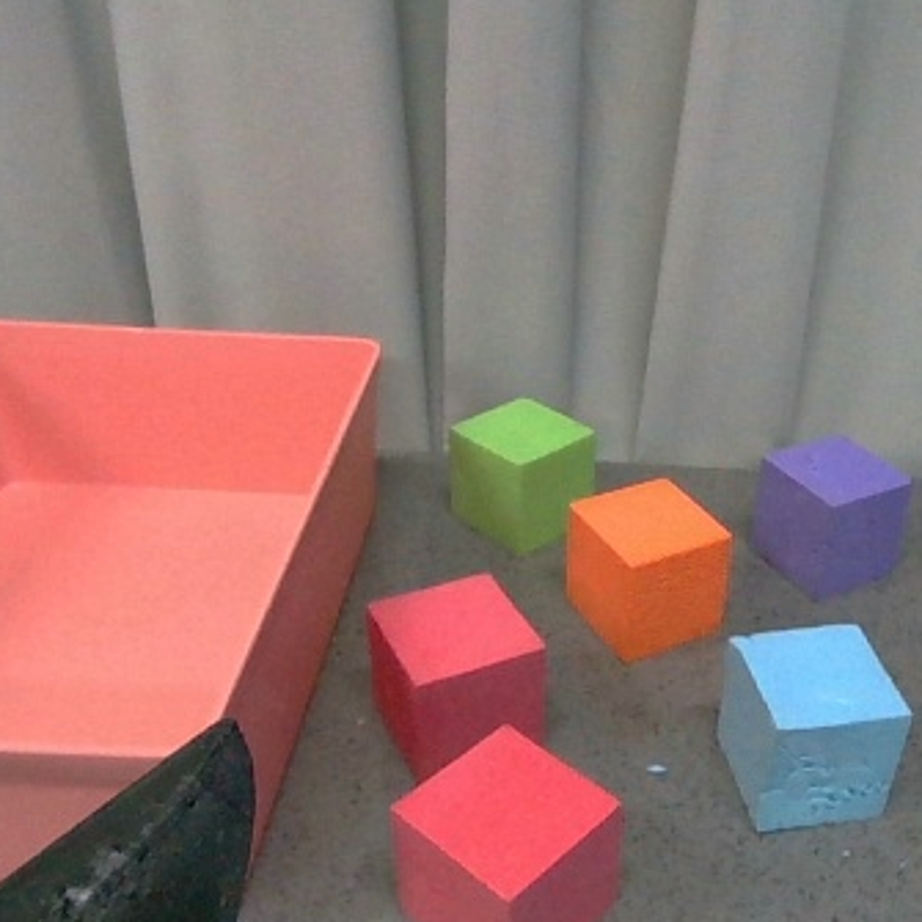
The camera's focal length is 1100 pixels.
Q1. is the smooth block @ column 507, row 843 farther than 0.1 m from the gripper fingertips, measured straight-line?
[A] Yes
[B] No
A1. [A] Yes

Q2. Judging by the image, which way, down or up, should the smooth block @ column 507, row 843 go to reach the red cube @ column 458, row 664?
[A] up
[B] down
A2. [A] up

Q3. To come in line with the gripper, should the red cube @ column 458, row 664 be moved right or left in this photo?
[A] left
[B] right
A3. [B] right

